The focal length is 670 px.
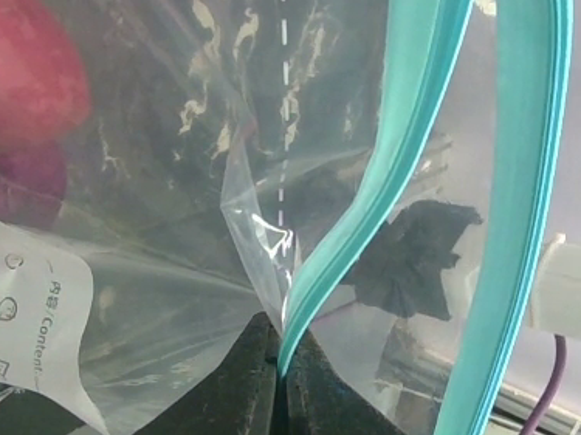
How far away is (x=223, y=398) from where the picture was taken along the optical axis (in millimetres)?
93

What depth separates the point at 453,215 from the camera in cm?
51.0

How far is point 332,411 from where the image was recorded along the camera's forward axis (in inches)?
3.49

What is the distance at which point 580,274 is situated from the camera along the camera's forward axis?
43.6 centimetres

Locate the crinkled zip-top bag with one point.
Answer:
[110,180]

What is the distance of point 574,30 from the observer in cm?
69.7

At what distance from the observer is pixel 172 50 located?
39.1 cm

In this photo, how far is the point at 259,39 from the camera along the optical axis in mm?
449

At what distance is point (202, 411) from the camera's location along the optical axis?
89 mm
